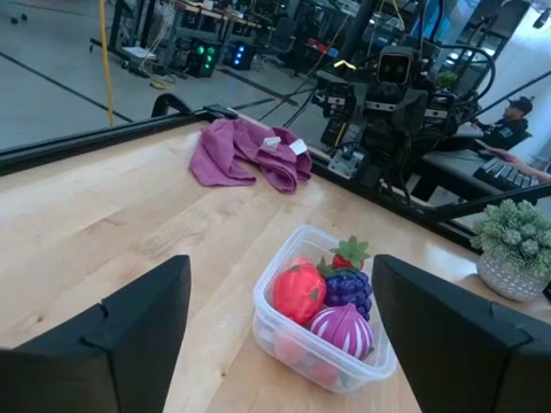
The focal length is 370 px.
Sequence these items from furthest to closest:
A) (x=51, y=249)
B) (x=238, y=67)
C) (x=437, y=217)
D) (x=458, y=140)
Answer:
(x=238, y=67) → (x=458, y=140) → (x=437, y=217) → (x=51, y=249)

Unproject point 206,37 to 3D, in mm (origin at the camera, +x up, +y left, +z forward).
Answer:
(2098, 866, 4559)

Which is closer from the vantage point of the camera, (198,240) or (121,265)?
(121,265)

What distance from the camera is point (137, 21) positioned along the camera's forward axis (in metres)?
4.200

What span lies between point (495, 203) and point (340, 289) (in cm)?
48.0

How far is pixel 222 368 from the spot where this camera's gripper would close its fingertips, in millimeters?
203

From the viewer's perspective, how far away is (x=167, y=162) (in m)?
0.541

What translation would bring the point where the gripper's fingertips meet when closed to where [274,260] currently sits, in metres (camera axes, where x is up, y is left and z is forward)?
(-0.029, 0.004, 0.227)

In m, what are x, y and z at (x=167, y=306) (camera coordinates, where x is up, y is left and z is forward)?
(-0.023, 0.025, 0.083)

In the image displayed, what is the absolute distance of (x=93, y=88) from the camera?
297.7cm

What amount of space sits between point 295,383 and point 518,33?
5.972 m

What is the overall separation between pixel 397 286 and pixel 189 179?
18.08 inches

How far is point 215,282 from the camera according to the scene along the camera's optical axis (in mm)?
360

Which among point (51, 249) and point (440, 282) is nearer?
point (440, 282)

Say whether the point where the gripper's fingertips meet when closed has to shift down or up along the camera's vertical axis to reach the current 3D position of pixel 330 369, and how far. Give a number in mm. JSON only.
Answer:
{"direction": "down", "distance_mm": 103}

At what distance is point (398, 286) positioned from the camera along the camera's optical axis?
0.093 m

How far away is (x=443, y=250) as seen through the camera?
0.666 meters

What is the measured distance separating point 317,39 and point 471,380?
585.9 cm

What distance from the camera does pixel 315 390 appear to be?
0.975 ft

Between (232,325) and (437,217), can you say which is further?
(437,217)

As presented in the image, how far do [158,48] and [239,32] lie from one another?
4.290 ft

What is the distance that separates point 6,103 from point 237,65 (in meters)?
3.446

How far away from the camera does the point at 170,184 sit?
49.0 cm

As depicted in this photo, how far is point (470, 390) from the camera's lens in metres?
0.069

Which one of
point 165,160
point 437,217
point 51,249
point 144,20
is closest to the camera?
point 51,249

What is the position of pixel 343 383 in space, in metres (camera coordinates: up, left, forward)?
(-0.136, -0.052, 0.287)

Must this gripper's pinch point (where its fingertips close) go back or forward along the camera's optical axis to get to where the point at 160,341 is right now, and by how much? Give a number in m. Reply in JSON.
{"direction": "back", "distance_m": 0.031}
